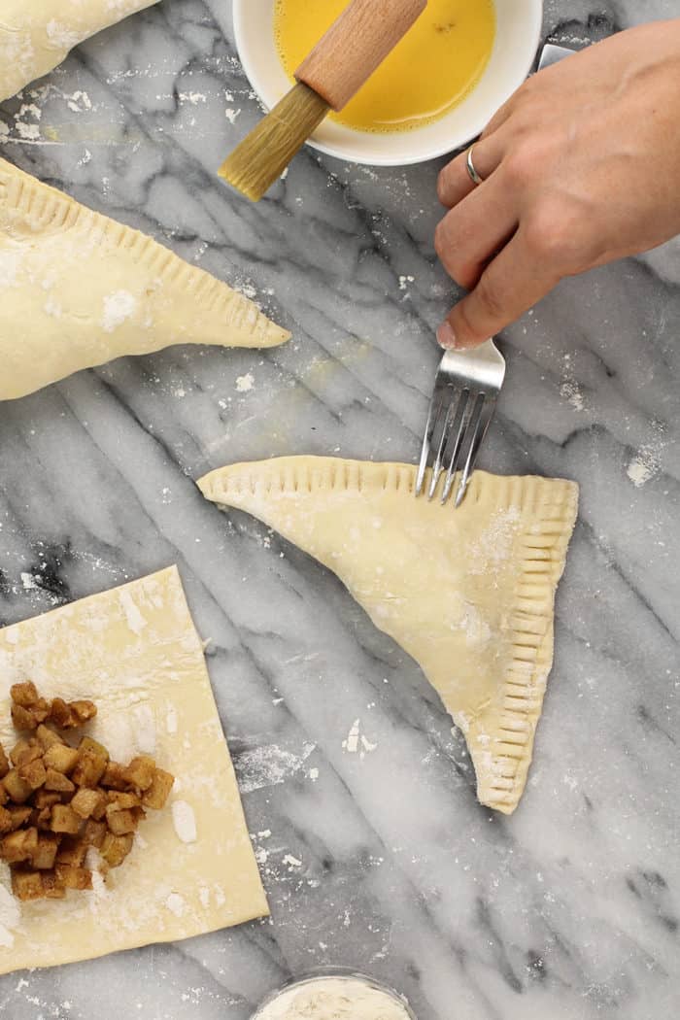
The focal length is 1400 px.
the metal fork @ [459, 417] aperture needed (millimeters) ... 22
the metal fork @ [459, 417] depth value (millimeters) ... 505
